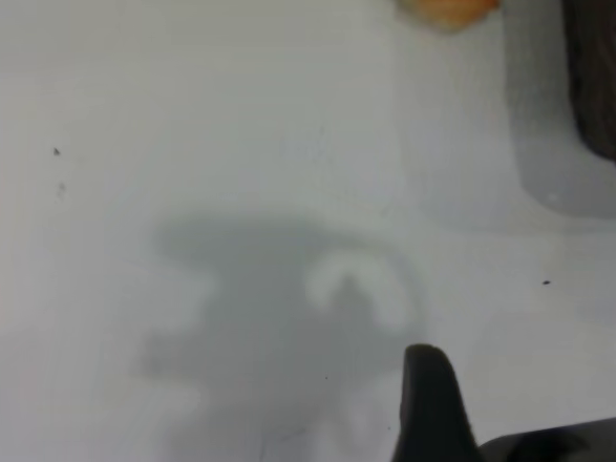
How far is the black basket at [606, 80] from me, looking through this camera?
approx. 12.0 inches
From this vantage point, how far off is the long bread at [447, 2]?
approx. 14.1 inches
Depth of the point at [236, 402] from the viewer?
approx. 14.8 inches
